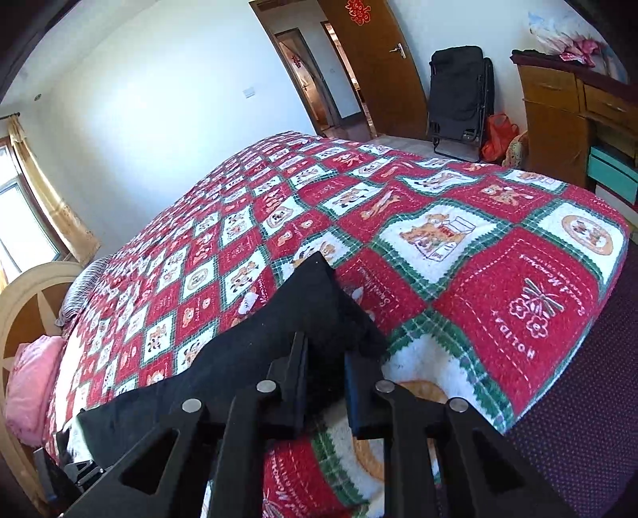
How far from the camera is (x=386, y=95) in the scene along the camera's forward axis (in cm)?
196.5

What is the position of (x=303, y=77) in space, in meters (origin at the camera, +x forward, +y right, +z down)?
(2.930, -0.270, -3.089)

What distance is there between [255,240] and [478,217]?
0.344m

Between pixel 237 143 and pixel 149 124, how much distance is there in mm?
920

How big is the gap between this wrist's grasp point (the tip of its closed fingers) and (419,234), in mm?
116

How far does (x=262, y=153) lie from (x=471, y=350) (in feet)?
3.469

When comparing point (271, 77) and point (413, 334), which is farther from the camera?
point (271, 77)

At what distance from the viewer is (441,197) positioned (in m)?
0.213

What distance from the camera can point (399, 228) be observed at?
19.5cm

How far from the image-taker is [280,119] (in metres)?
2.034

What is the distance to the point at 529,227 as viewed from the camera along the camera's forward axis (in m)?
0.127

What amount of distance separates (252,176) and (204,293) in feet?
1.773

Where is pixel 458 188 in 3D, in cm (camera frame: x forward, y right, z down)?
(21.7, 14.4, -9.0)

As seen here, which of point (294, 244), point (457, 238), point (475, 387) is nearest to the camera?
point (475, 387)

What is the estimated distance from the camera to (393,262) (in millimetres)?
170

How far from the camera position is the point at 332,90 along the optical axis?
3218 mm

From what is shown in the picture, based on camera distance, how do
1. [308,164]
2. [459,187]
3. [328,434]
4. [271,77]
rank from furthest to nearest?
[271,77]
[308,164]
[459,187]
[328,434]

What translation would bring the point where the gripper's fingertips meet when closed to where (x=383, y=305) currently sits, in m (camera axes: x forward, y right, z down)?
(0.021, 0.038, -0.017)

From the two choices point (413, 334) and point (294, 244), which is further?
point (294, 244)

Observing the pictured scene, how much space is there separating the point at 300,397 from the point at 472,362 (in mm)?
78

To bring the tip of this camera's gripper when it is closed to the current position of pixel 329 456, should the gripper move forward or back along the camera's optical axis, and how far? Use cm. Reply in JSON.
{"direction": "back", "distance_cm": 3.0}

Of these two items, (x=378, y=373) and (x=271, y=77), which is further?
(x=271, y=77)

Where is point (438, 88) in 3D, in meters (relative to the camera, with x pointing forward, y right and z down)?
(1.321, 0.903, -1.431)

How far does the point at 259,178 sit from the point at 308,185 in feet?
1.005

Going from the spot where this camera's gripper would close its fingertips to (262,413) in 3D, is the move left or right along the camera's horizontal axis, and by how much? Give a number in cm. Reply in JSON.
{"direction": "left", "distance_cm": 2.0}

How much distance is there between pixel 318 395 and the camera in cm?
11.9

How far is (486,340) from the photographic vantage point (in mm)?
95
